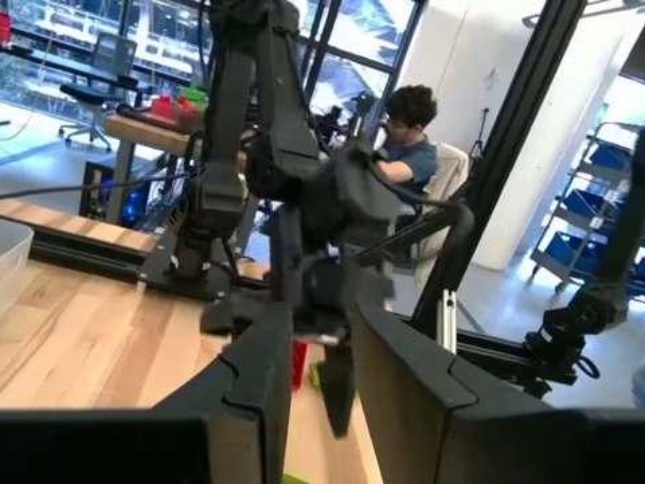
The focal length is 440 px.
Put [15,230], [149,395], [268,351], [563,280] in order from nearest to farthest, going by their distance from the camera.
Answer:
1. [268,351]
2. [149,395]
3. [15,230]
4. [563,280]

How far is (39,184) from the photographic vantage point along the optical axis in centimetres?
288.4

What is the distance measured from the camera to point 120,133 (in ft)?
5.625

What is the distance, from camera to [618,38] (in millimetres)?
3709

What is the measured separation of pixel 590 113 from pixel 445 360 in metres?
4.620

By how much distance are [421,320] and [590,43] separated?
159.54 inches

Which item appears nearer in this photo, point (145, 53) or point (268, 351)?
point (268, 351)

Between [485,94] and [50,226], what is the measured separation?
3954mm

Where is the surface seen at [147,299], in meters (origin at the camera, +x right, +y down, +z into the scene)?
(-0.234, 0.076, 0.562)

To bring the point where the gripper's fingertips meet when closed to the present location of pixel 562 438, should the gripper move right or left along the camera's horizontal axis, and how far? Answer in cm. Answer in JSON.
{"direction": "right", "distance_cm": 2.0}

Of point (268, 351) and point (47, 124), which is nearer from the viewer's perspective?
point (268, 351)

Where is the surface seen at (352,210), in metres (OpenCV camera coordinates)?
(0.023, -0.025, 0.352)

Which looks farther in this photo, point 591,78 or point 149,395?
point 591,78

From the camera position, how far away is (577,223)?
410.0 centimetres

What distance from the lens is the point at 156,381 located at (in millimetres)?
428

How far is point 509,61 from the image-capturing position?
3.845 metres

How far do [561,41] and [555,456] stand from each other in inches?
24.75

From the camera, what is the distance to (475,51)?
12.586 feet

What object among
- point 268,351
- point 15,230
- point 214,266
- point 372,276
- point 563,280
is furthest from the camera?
point 563,280

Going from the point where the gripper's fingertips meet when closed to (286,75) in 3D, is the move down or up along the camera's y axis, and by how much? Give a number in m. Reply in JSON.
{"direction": "up", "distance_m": 0.196}

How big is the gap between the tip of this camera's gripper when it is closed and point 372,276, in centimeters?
25.3

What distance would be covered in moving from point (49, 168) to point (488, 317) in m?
3.492

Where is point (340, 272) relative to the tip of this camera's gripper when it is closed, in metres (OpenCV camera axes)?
(0.013, 0.005, 0.248)

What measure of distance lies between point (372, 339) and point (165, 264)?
1.894ft

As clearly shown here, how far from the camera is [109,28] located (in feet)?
11.917

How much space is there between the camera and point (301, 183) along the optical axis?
403 millimetres

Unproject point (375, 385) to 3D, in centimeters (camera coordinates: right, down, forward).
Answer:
(1.0, 2.8, 8.7)
